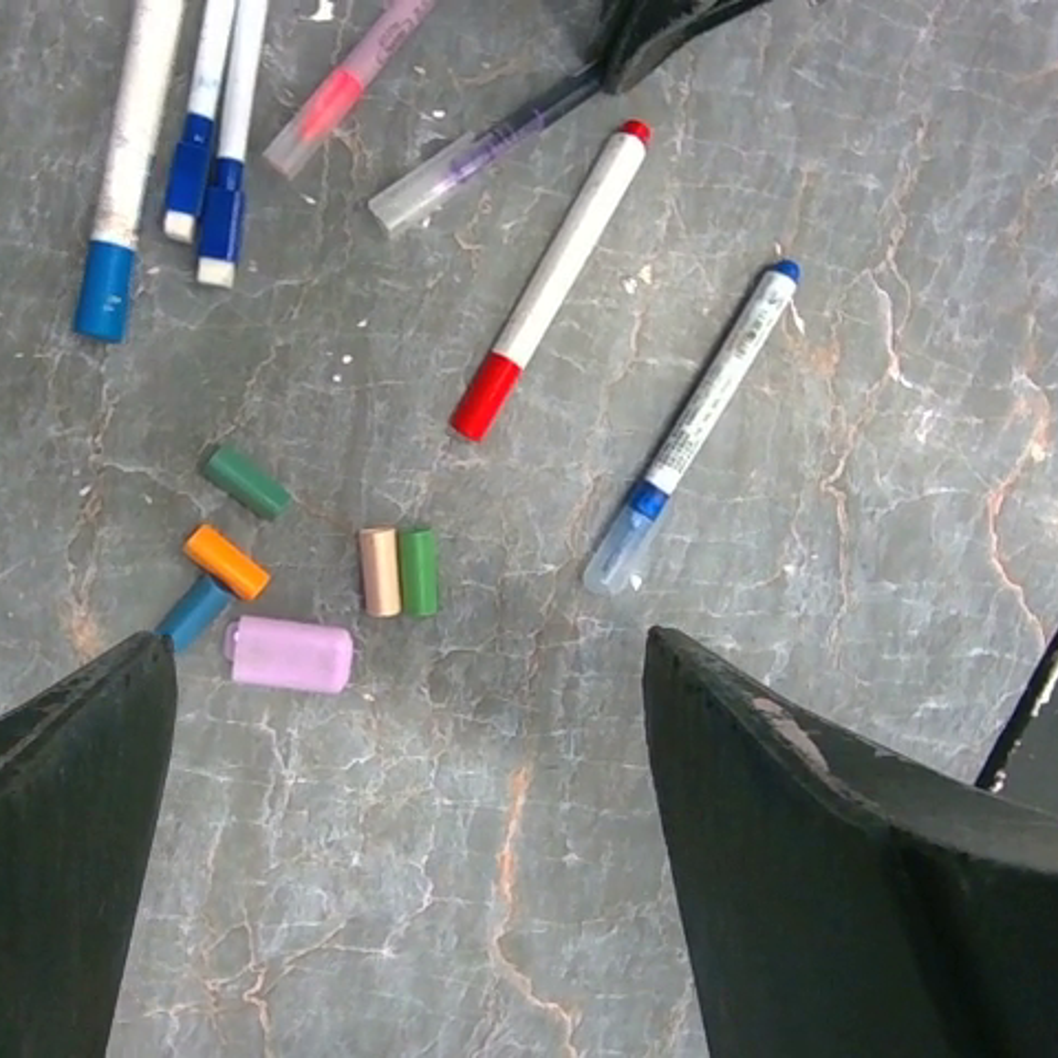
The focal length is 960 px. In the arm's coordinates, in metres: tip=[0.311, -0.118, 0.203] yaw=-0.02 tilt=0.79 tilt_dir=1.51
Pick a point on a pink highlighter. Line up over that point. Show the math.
Pink highlighter: pixel (342, 89)
Going straight down, the gripper lands at: (392, 537)
Error right in the image: about -0.015 m
Error up in the image: about 0.151 m
Image right, in the arm's axes = (cos(yaw), sin(yaw)) = (cos(-0.02), sin(-0.02)) = (1.000, -0.020)
Image up, in the arm's axes = (-sin(yaw), cos(yaw)) = (0.020, 1.000)
Move = error right * image right + error up * image up = -0.015 * (1.000, -0.020) + 0.151 * (0.020, 1.000) = (-0.012, 0.151) m
Goal = tip + move = (0.311, -0.118) + (-0.012, 0.151) = (0.299, 0.033) m
Distance to move = sqrt((-0.012)^2 + 0.151^2) = 0.151 m
Lined up already (within 0.02 m)? 0.151 >= 0.02, so no
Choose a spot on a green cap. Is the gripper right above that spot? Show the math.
Green cap: pixel (236, 474)
Going straight down, the gripper lands at: (392, 537)
Error right in the image: about -0.053 m
Error up in the image: about 0.023 m
Image right, in the arm's axes = (cos(yaw), sin(yaw)) = (cos(-0.02), sin(-0.02)) = (1.000, -0.020)
Image up, in the arm's axes = (-sin(yaw), cos(yaw)) = (0.020, 1.000)
Move = error right * image right + error up * image up = -0.053 * (1.000, -0.020) + 0.023 * (0.020, 1.000) = (-0.053, 0.024) m
Goal = tip + move = (0.311, -0.118) + (-0.053, 0.024) = (0.258, -0.094) m
Distance to move = sqrt((-0.053)^2 + 0.024^2) = 0.058 m
Lined up (within 0.02 m)? 0.058 >= 0.02, so no
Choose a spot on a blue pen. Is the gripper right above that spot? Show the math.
Blue pen: pixel (613, 567)
Going straight down, the gripper lands at: (392, 537)
Error right in the image: about 0.079 m
Error up in the image: about -0.011 m
Image right, in the arm's axes = (cos(yaw), sin(yaw)) = (cos(-0.02), sin(-0.02)) = (1.000, -0.020)
Image up, in the arm's axes = (-sin(yaw), cos(yaw)) = (0.020, 1.000)
Move = error right * image right + error up * image up = 0.079 * (1.000, -0.020) + (-0.011) * (0.020, 1.000) = (0.079, -0.013) m
Goal = tip + move = (0.311, -0.118) + (0.079, -0.013) = (0.390, -0.131) m
Distance to move = sqrt(0.079^2 + (-0.013)^2) = 0.080 m
Lined up (within 0.02 m)? 0.080 >= 0.02, so no
